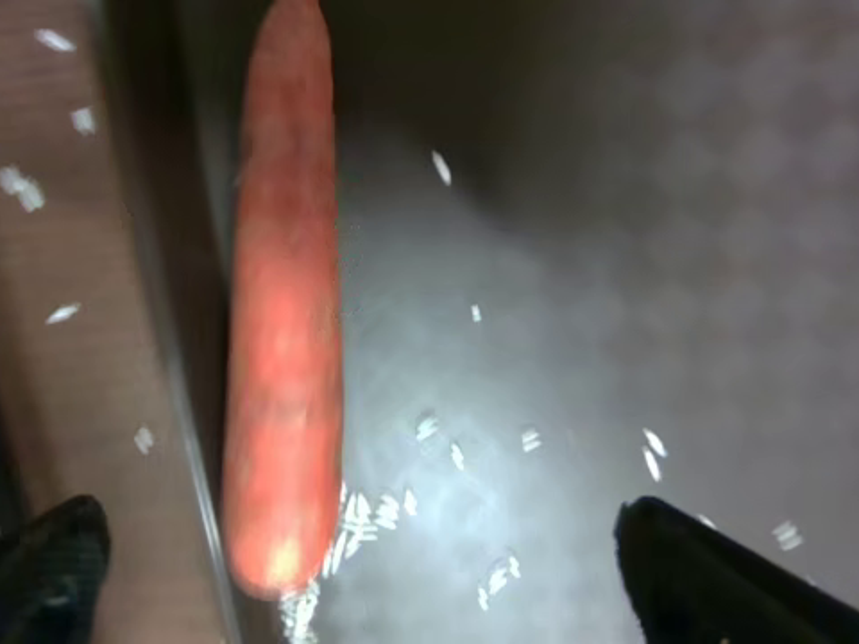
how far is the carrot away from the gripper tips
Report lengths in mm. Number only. 48
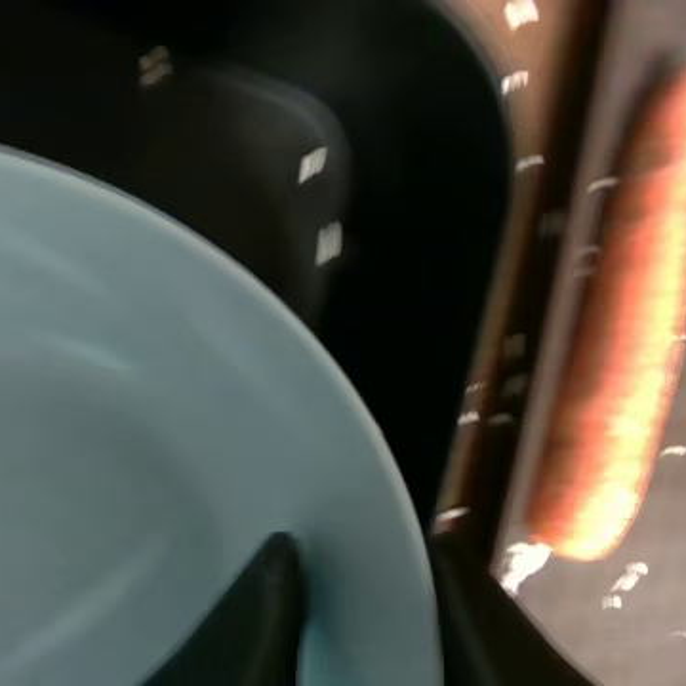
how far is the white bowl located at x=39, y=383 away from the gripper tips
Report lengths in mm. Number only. 58
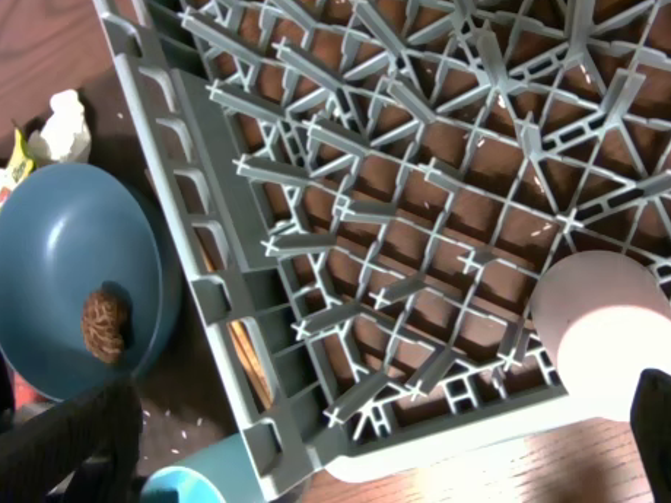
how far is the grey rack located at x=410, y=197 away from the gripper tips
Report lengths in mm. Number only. 255
